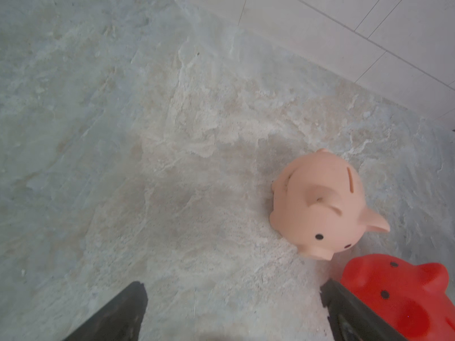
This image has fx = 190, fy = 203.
the pink pig located at 322,217 horizontal side vs hand = Right.
lens-to-pink pig located at 322,217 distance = 186 millimeters.
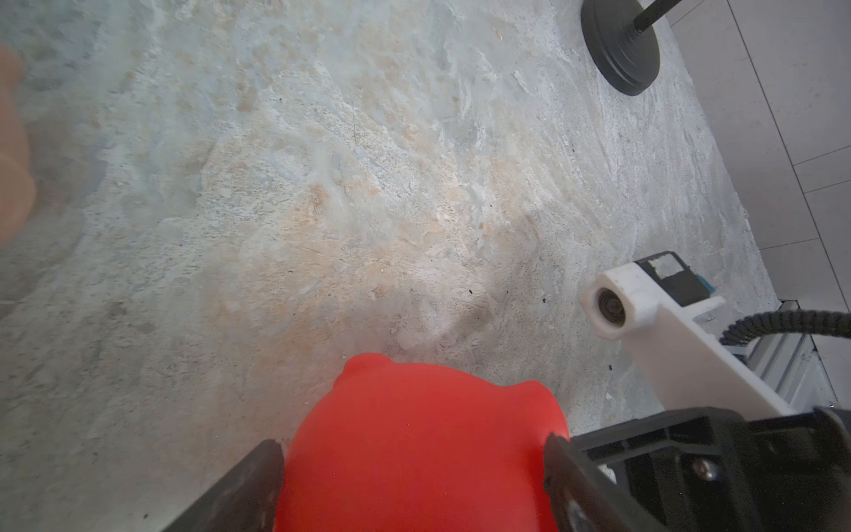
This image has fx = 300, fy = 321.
the black stand located at 618,34 horizontal side vs hand = Right.
lens-to-black stand located at 618,34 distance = 315 millimeters.
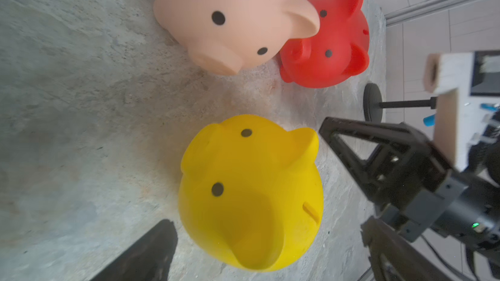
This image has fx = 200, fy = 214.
the pink pig located at 231,6 horizontal side vs hand = Left.
lens-to-pink pig located at 231,6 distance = 117 millimeters.
